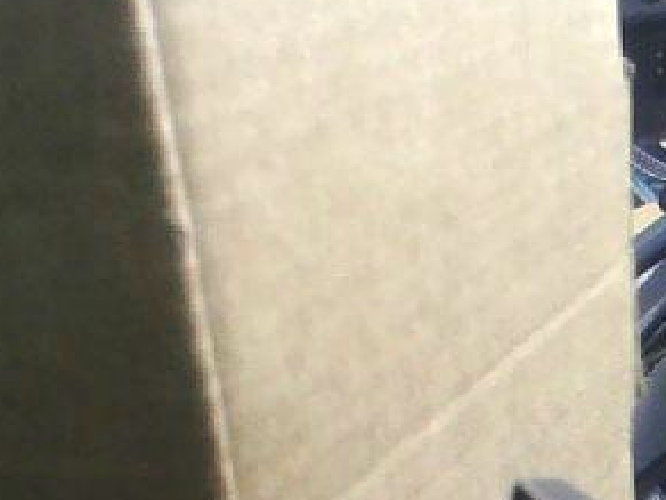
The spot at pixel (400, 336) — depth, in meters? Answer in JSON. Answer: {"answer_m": 0.136}
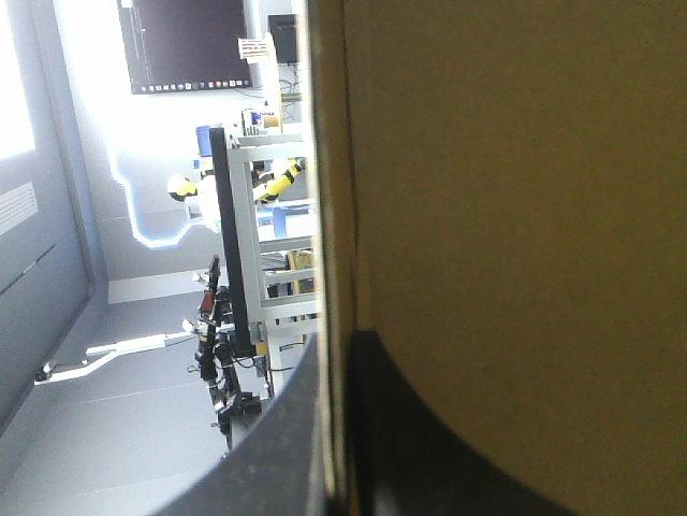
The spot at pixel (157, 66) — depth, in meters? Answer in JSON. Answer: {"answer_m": 4.741}
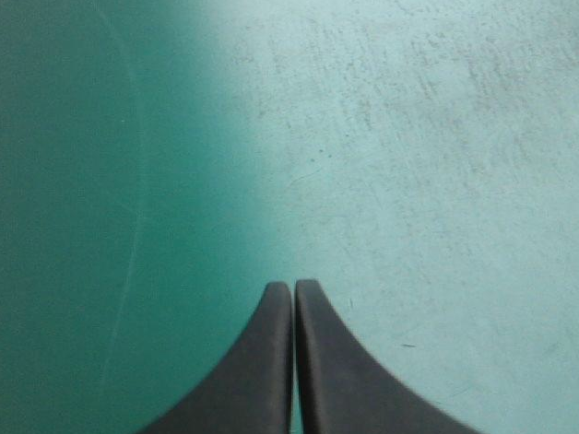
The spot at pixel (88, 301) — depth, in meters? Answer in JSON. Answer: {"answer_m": 0.384}
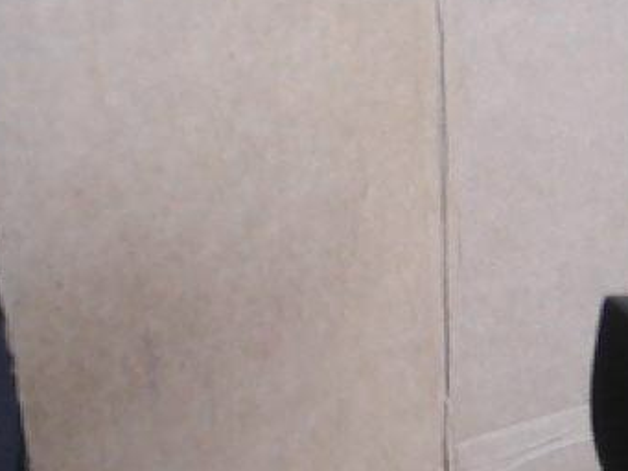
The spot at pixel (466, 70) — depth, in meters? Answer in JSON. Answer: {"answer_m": 0.192}
